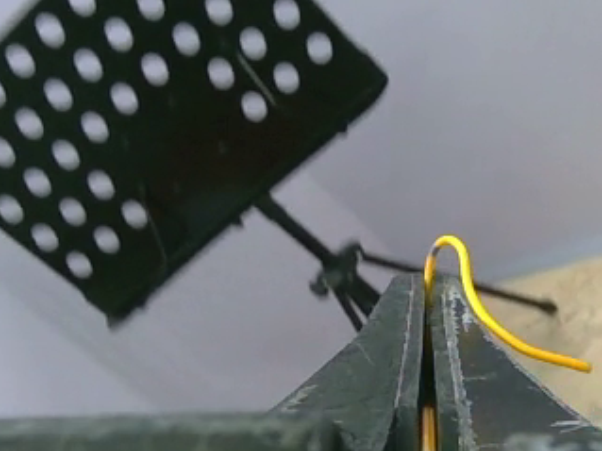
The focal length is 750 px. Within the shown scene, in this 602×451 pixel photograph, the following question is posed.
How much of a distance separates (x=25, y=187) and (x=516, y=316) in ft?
2.109

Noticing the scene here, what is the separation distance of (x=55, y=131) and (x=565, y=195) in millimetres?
620

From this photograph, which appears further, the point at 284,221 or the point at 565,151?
the point at 565,151

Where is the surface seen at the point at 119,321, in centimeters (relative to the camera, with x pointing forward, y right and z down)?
(83.0, -18.7, 10.1)

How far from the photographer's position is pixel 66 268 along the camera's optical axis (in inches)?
32.35

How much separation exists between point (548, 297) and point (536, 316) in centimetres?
3.3

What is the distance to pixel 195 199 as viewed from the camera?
2.520 ft

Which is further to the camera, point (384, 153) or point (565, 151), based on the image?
point (384, 153)

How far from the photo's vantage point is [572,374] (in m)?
0.865

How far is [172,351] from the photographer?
1.001 meters

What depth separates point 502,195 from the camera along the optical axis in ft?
3.334

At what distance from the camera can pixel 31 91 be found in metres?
0.741

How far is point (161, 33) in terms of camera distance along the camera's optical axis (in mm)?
700

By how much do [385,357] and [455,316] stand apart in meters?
0.021

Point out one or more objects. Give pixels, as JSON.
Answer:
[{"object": "yellow cable", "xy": [506, 334]}]

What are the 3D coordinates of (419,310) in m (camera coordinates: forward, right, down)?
(0.118, 0.019, 0.014)

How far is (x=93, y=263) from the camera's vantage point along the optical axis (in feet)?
2.672

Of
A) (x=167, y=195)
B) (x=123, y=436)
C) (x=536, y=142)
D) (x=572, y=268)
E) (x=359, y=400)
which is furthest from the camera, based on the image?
(x=572, y=268)
